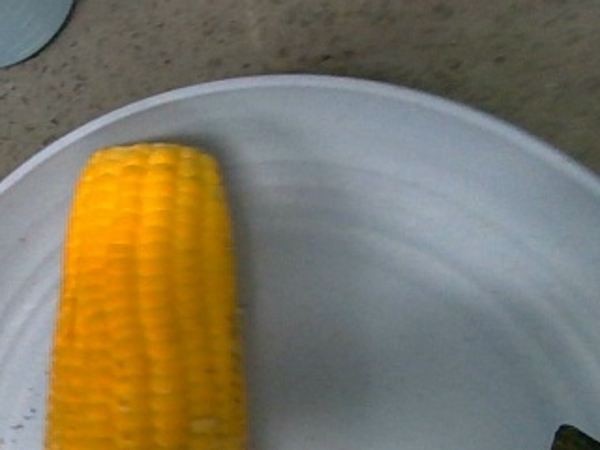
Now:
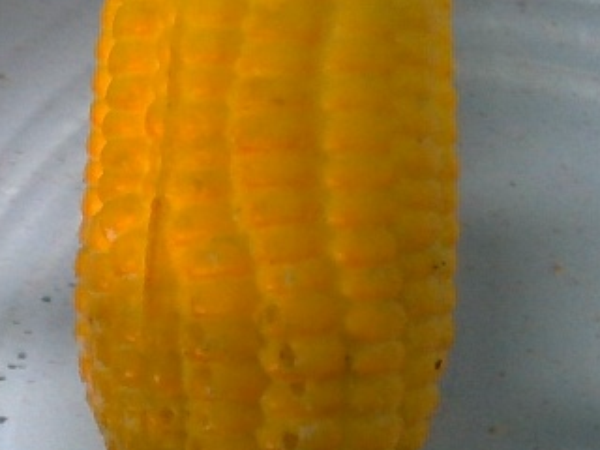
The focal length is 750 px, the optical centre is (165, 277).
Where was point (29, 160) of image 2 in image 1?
[39, 288]
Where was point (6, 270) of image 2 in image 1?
[25, 356]
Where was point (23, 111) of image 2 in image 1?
[35, 259]
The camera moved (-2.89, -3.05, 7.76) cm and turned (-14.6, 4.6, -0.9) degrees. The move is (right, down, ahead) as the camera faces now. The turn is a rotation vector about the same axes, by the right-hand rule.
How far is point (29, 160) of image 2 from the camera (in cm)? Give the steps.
In image 1: (39, 288)
Lens distortion: small
Without the rotation = (39, 288) rotated by (14.6, -4.6, 0.9) degrees = (-28, 89)
Disparity in y = 89 − 160 = -71 px
Pixels from centre = 89 − 277 = -188 px
Depth = (focal length × move down − pixels from centre × move ahead) / disparity = (750 × (-3.05) − (-188) × 7.76) / (-71) = (-2287.5 − (-1458.88)) / (-71) = -828.62 / (-71) = 11.7 cm
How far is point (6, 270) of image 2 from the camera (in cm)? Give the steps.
In image 1: (25, 356)
Lens distortion: small
Without the rotation = (25, 356) rotated by (14.6, -4.6, 0.9) degrees = (-40, 161)
Disparity in y = 161 − 270 = -109 px
Pixels from centre = 161 − 277 = -116 px
Depth = (focal length × move down − pixels from centre × move ahead) / disparity = (750 × (-3.05) − (-116) × 7.76) / (-109) = (-2287.5 − (-900.16)) / (-109) = -1387.34 / (-109) = 12.7 cm
